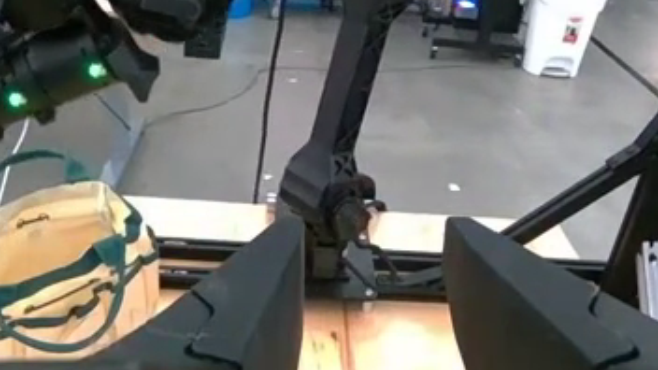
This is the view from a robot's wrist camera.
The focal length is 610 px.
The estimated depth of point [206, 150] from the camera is 2.69 m.
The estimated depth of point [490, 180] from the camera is 2.70 m.
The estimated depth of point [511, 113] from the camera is 3.34 m.
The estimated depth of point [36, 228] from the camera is 0.62 m.
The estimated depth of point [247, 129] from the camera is 2.90 m.
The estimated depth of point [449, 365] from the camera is 0.66 m.
